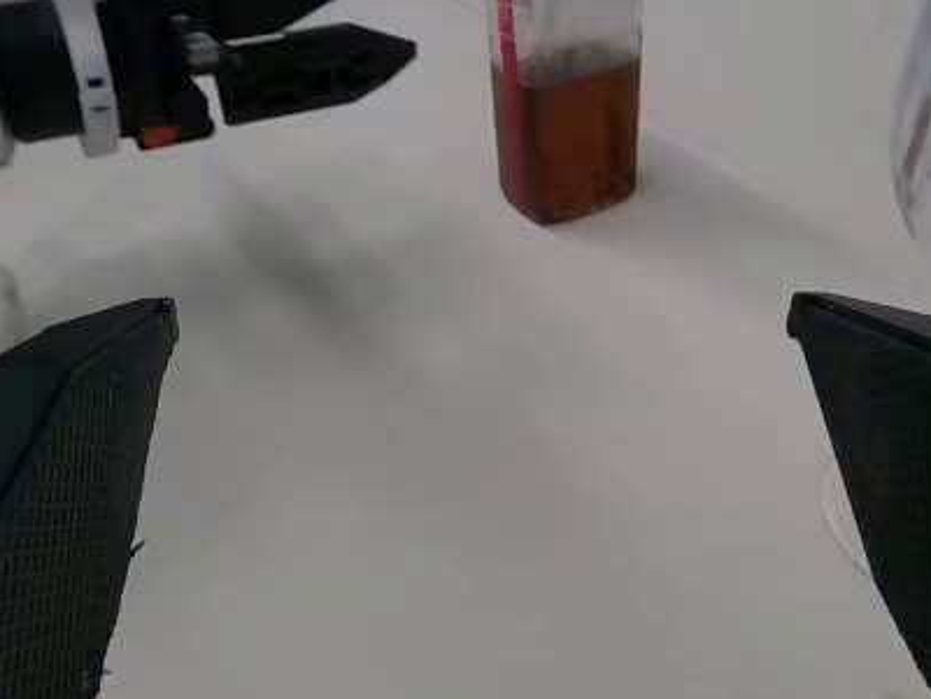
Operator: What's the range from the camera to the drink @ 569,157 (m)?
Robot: 0.362
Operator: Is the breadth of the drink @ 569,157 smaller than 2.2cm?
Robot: no
